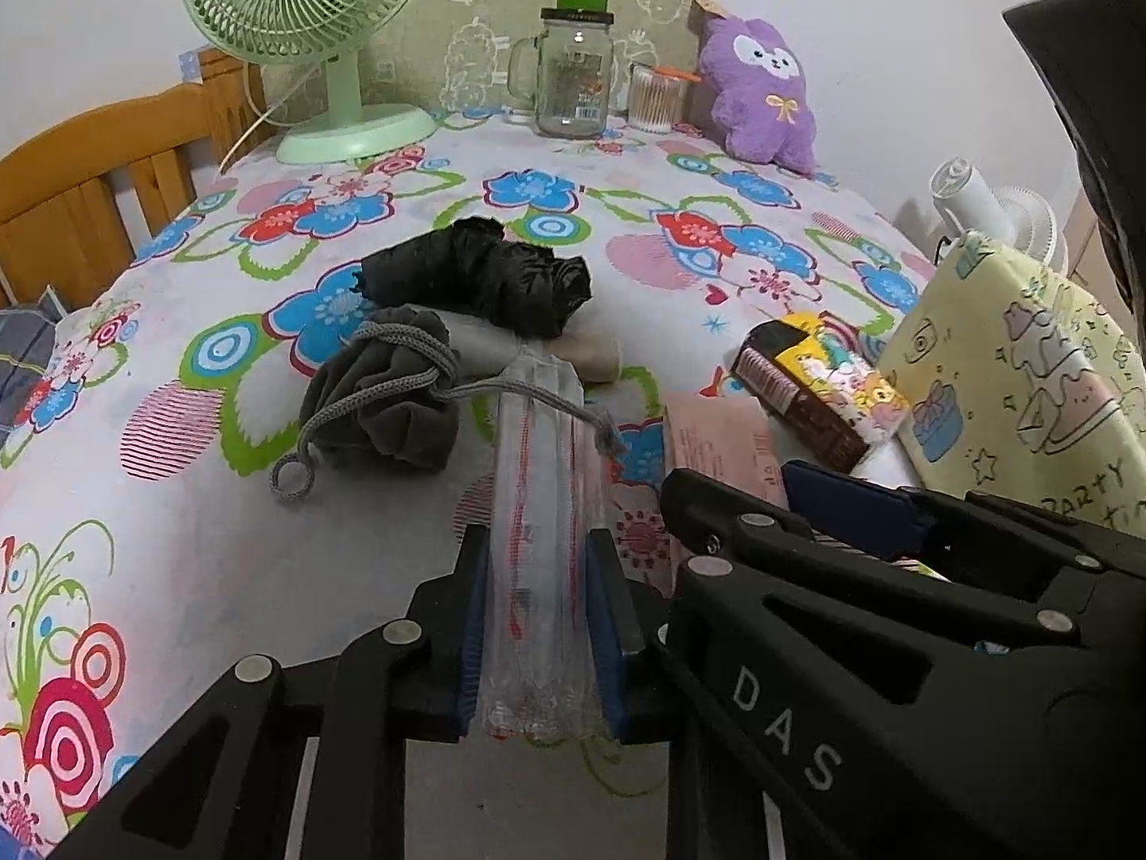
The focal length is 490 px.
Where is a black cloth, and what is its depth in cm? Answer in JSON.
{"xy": [468, 267], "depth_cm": 19.1}
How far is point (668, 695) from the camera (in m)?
0.064
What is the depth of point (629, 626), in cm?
7.7
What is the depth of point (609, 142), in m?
0.438
